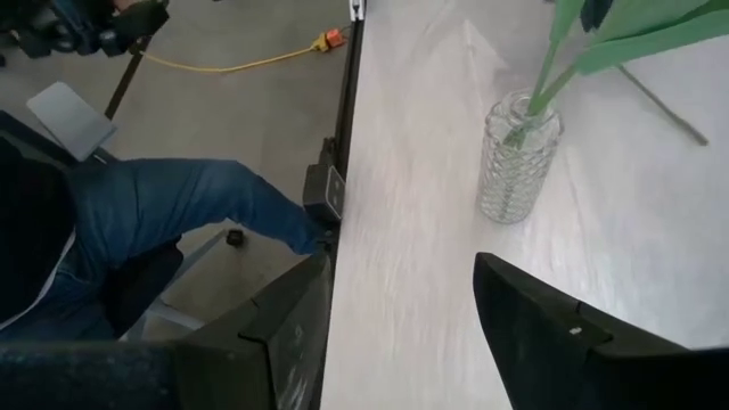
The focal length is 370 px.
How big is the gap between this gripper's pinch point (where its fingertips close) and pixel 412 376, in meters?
0.233

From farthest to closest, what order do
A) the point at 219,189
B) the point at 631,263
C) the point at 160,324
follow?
1. the point at 160,324
2. the point at 219,189
3. the point at 631,263

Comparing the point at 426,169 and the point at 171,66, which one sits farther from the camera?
the point at 171,66

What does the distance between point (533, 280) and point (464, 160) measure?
0.323 m

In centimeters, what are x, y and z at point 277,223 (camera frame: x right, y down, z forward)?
(-25.9, 4.1, 103.0)

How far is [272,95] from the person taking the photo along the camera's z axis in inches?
68.80

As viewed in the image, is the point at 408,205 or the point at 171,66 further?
the point at 171,66

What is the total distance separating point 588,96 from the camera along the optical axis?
401 millimetres

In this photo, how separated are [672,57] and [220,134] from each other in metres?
1.657

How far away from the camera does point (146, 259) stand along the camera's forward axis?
2.681 feet

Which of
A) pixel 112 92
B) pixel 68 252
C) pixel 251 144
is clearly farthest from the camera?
pixel 112 92

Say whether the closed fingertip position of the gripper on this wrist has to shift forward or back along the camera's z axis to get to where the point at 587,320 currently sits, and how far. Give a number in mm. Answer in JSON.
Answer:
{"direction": "back", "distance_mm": 43}

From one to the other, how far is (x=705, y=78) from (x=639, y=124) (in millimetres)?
92

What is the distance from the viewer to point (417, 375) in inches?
12.06

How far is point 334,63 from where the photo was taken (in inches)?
69.54

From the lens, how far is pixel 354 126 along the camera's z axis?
1.457ft

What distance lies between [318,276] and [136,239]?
0.854 m

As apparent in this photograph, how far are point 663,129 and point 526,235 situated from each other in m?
0.182

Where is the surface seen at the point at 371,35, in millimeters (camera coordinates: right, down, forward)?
(3, -245, 518)

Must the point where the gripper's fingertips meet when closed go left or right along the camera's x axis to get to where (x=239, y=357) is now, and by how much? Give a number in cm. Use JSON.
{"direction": "left", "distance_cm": 2.9}

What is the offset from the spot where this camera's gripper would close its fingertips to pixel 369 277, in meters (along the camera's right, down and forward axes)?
(-0.011, 0.047, 0.244)

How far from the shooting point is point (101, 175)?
0.777 metres

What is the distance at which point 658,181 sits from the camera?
341 millimetres

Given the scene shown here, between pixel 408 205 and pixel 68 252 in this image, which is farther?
pixel 68 252

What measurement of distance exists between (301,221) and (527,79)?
793 millimetres

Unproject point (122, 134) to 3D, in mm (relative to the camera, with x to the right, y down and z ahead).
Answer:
(-1242, -373, 1826)

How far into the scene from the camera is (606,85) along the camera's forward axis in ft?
1.319
